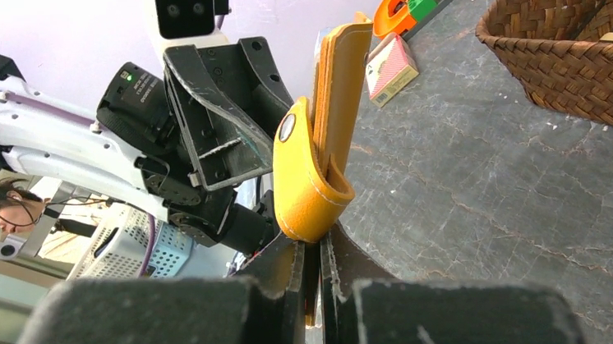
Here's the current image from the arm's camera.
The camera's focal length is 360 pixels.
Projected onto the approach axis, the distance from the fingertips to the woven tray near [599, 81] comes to 2.8 inches.
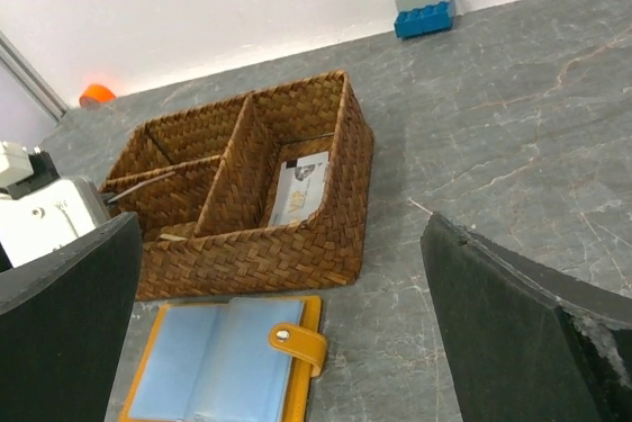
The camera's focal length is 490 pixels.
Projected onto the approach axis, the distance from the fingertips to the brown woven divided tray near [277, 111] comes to 11.3 inches.
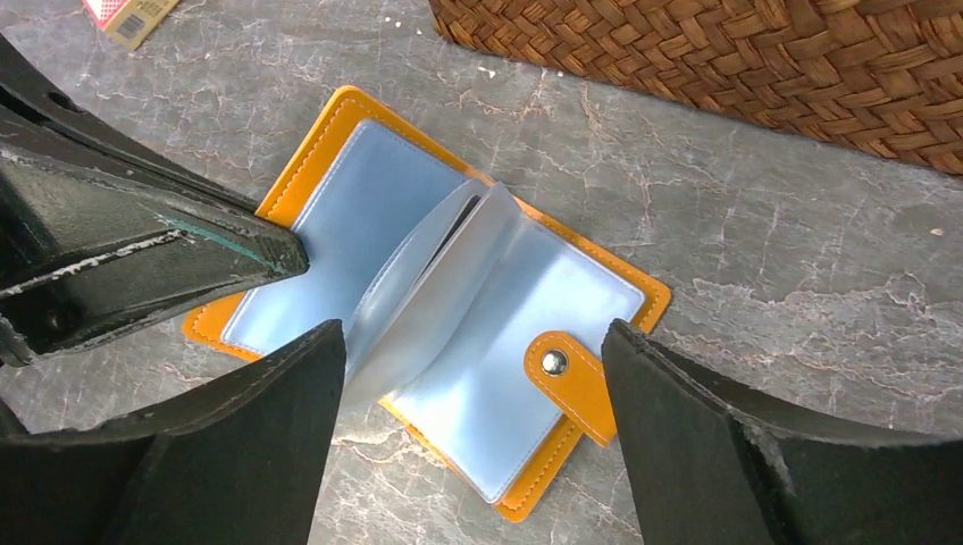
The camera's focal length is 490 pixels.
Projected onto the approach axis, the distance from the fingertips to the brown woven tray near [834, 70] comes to 2.0 inches.
